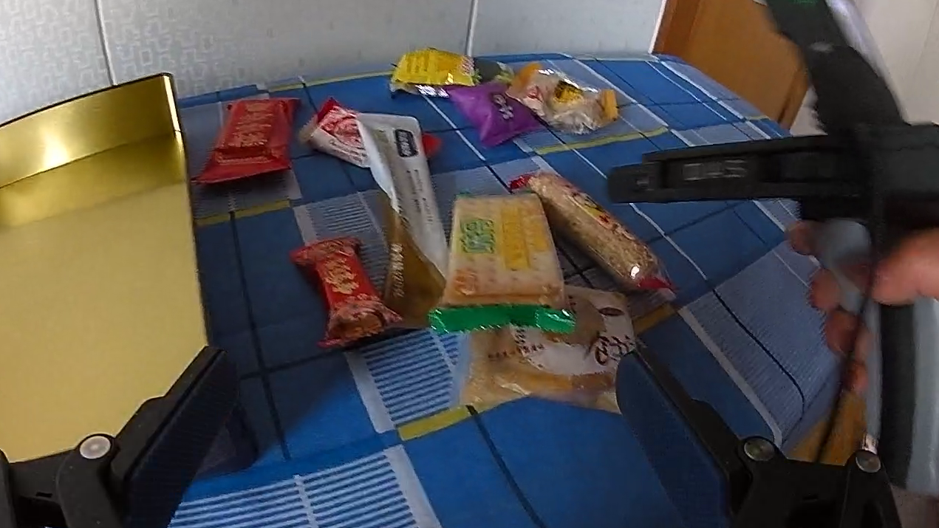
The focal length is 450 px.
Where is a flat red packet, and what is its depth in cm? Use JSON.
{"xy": [249, 141], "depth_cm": 29.2}
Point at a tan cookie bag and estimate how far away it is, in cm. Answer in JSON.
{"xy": [548, 355], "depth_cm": 17.8}
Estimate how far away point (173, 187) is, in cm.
26.9
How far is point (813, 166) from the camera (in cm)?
10.4
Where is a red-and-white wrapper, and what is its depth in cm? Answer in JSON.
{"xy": [335, 131], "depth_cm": 30.6}
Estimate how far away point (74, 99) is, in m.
0.255
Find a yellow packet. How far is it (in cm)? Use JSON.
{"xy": [434, 69], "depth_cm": 37.9}
